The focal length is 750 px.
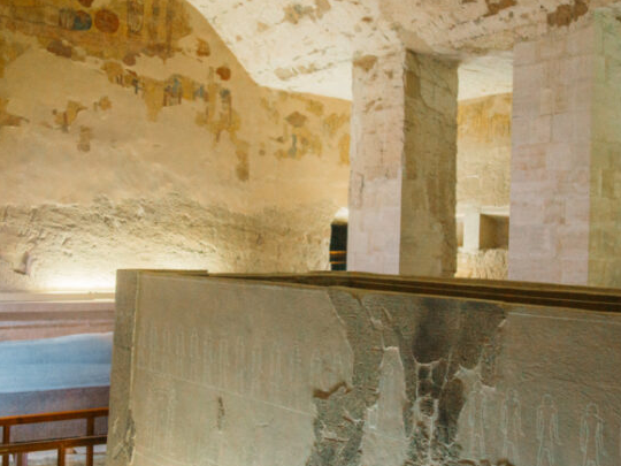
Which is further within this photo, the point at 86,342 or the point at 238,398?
the point at 86,342

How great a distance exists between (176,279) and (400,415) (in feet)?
4.41

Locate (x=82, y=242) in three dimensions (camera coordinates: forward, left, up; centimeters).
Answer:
(776, 239, -10)

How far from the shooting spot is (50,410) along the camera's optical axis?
5.21 meters

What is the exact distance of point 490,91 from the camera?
8.71 metres

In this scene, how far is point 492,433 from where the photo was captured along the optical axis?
206 centimetres

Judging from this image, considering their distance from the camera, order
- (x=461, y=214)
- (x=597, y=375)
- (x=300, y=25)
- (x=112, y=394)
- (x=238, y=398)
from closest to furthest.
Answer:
(x=597, y=375), (x=238, y=398), (x=112, y=394), (x=300, y=25), (x=461, y=214)

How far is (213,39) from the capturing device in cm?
865

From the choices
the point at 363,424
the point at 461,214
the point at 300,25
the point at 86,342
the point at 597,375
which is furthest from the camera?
the point at 461,214

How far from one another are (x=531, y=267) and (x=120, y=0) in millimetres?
5128

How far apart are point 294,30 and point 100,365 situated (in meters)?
3.93

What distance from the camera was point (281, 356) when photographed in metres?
2.72

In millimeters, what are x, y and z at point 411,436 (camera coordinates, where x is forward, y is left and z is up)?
(2279, -304, -618)

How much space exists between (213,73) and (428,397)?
703 cm

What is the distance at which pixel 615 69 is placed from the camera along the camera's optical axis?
5745mm

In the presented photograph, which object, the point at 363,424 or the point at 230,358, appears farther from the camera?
the point at 230,358

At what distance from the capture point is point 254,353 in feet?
9.32

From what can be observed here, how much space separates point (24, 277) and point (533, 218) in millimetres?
4872

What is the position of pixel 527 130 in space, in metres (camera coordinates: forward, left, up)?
(5.95, -1.71, 0.81)

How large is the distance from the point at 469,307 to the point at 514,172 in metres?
4.09

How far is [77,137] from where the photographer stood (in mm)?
7763

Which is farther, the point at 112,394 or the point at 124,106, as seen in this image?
the point at 124,106

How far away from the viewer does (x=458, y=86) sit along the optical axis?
7.72 meters
